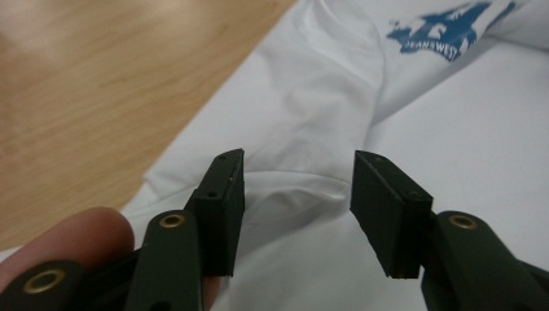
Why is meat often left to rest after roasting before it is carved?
Resting helps the meat hold on to its juices when it is cut.
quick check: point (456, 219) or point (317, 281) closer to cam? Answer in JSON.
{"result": "point (456, 219)"}
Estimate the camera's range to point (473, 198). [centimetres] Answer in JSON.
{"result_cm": 12.0}
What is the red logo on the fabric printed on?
The logo is blue, printed on white fabric.
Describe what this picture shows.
Two black gripper jaws are positioned over a rumpled white garment with a blue printed logo, lying on a wooden surface, with part of a person's finger at the lower left.
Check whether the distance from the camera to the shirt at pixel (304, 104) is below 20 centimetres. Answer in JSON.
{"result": true}
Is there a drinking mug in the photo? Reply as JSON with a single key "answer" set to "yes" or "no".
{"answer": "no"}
